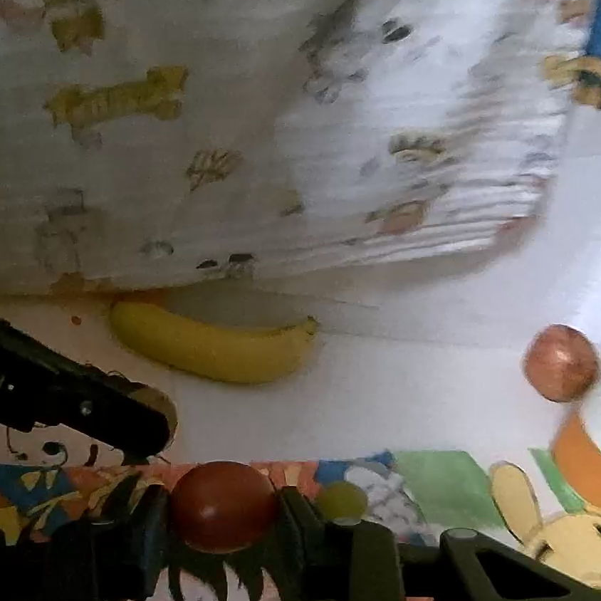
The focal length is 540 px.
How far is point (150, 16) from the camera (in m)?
0.21
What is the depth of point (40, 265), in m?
0.31
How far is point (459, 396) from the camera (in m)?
0.37
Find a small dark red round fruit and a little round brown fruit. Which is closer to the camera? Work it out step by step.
Small dark red round fruit: at (222, 505), depth: about 13.6 cm
Little round brown fruit: at (562, 358), depth: about 36.1 cm
Comparison: 13.6 < 36.1
Answer: small dark red round fruit
